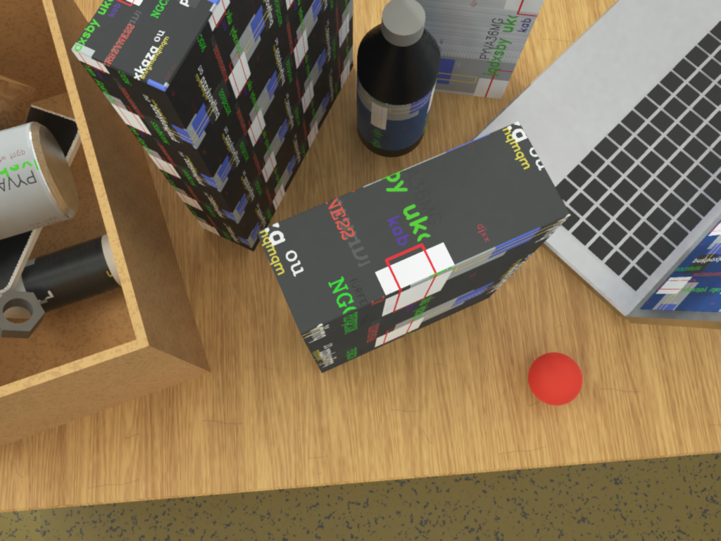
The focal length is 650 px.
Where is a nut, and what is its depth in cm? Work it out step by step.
Pixel: (23, 302)
Endpoints: (21, 337), (23, 291)
Apparent size = sqrt((23 - 21)^2 + (337 - 291)^2) = 46 px
Physical size ≈ 3.5 cm
Distance from the camera = focal length * physical size / apparent size = 650 * 3.5 / 46 = 49.5 cm
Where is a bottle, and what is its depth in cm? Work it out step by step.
Pixel: (396, 80)
Endpoints: (357, 78), (435, 78)
Apparent size = 435 - 357 = 78 px
Physical size ≈ 6.0 cm
Distance from the camera = focal length * physical size / apparent size = 650 * 6.0 / 78 = 50.0 cm
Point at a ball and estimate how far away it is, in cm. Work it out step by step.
Pixel: (555, 378)
Endpoints: (528, 378), (582, 378)
Apparent size = 582 - 528 = 54 px
Physical size ≈ 4.1 cm
Distance from the camera = focal length * physical size / apparent size = 650 * 4.1 / 54 = 49.4 cm
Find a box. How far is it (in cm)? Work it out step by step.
Pixel: (413, 245)
Endpoints: (287, 302), (555, 187)
Apparent size = sqrt((555 - 287)^2 + (302 - 187)^2) = 292 px
Physical size ≈ 15.8 cm
Distance from the camera = focal length * physical size / apparent size = 650 * 15.8 / 292 = 35.2 cm
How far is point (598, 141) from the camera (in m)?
0.59
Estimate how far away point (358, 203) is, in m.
0.35
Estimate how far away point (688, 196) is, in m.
0.58
